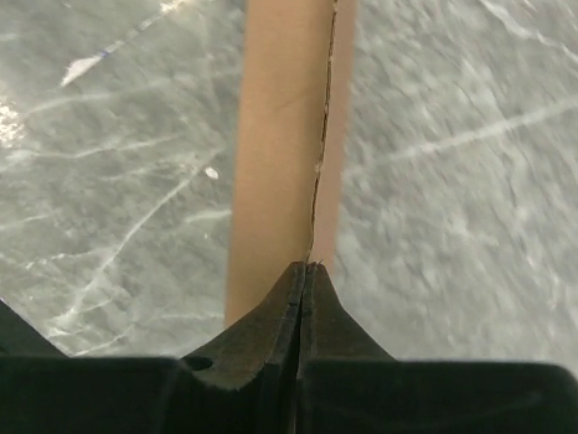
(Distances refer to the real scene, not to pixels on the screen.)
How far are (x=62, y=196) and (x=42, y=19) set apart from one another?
0.091 meters

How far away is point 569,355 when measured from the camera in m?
0.400

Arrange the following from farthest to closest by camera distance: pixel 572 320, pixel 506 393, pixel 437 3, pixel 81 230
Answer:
pixel 572 320, pixel 437 3, pixel 81 230, pixel 506 393

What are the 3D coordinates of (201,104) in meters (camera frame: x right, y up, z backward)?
(-0.049, 0.064, -0.281)

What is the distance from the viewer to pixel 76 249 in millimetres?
282

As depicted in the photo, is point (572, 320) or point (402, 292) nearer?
point (402, 292)

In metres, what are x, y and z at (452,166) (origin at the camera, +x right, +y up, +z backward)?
(0.113, 0.035, -0.330)

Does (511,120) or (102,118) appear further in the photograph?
(511,120)

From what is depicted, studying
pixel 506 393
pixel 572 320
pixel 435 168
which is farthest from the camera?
pixel 572 320

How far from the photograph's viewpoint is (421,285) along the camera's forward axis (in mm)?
345

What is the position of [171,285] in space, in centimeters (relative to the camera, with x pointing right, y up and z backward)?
(-7.0, -4.2, -30.0)

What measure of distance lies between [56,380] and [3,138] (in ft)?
0.878

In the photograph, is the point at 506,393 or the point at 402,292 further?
the point at 402,292

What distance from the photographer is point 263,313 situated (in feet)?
0.333

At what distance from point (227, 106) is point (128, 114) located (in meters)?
0.054

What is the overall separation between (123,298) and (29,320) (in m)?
0.051

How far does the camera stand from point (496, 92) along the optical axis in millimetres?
325

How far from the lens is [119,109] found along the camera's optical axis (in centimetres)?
27.1

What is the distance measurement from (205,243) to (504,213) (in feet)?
0.708

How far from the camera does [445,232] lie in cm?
34.0

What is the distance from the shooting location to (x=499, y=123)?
33.2 centimetres

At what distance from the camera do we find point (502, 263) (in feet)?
1.179

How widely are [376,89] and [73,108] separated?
175 mm
